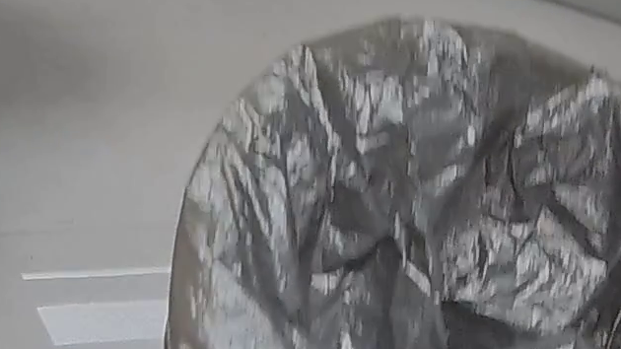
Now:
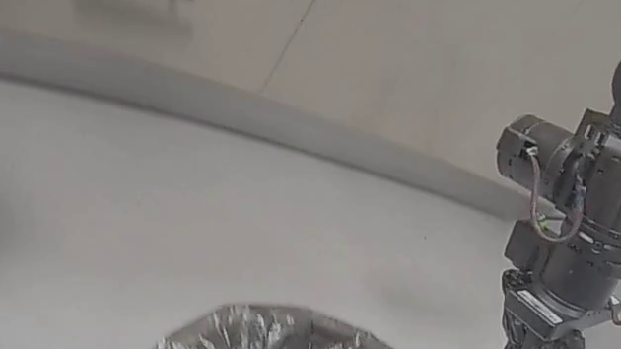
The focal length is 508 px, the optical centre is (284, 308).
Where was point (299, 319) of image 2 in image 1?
[507, 45]
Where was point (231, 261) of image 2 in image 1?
hidden
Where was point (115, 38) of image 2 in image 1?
out of view
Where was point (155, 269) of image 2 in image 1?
hidden
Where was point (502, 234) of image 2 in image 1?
out of view
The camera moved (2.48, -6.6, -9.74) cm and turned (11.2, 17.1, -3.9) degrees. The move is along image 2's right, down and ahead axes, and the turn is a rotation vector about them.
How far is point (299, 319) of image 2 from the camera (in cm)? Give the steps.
Same point in image 1: (507, 45)
Lens distortion: too large to triangulate
Depth ~ 29.8 cm
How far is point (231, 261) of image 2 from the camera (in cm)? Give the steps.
Same point in image 1: hidden, so can't triangulate
Depth ~ 65.4 cm
